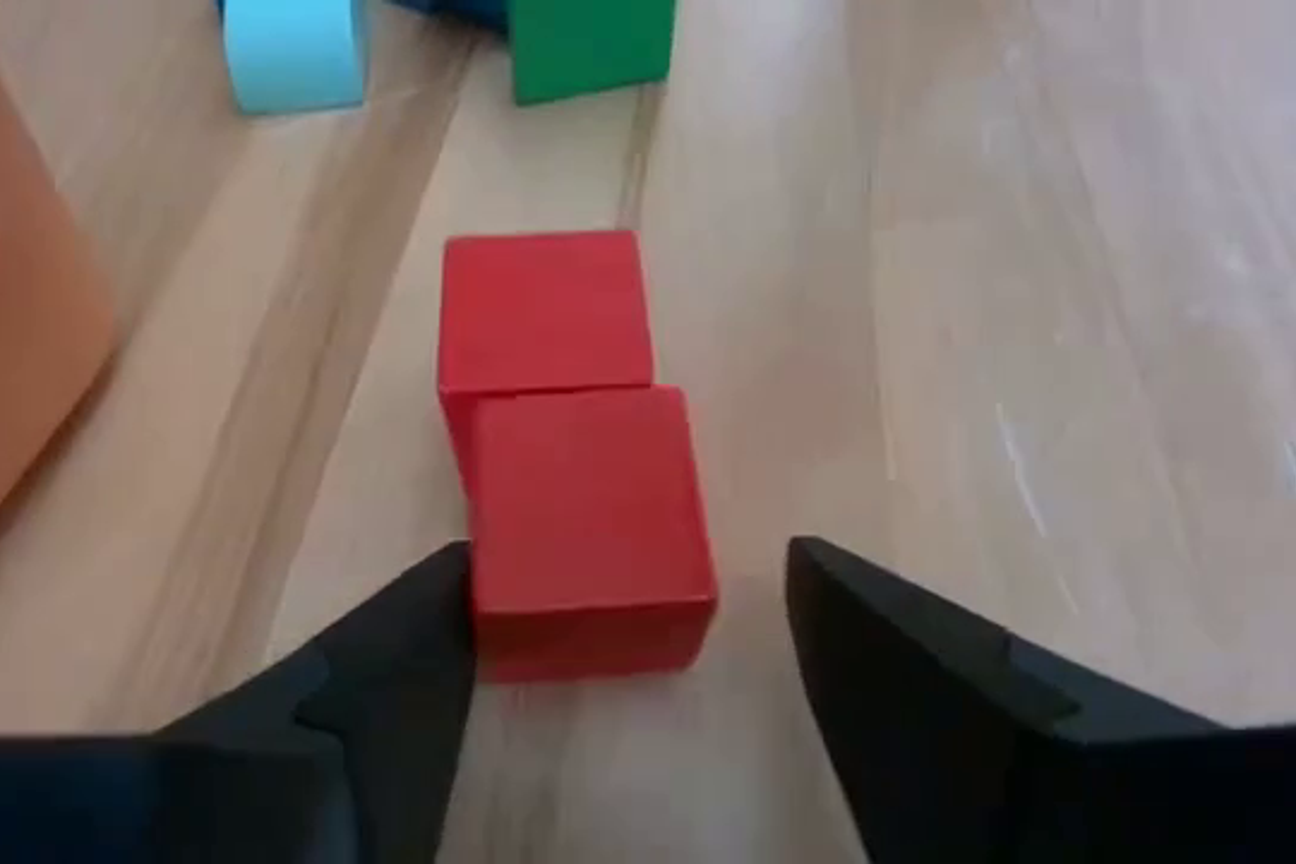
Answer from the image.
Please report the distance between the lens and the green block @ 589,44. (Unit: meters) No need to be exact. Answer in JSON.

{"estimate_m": 0.17}

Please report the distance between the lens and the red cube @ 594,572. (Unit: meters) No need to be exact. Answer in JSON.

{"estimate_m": 0.09}

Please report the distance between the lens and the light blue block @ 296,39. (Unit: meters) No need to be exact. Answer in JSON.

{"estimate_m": 0.18}

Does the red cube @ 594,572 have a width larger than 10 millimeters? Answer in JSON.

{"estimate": true}

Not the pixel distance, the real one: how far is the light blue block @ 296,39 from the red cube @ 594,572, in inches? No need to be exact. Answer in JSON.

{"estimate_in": 6}

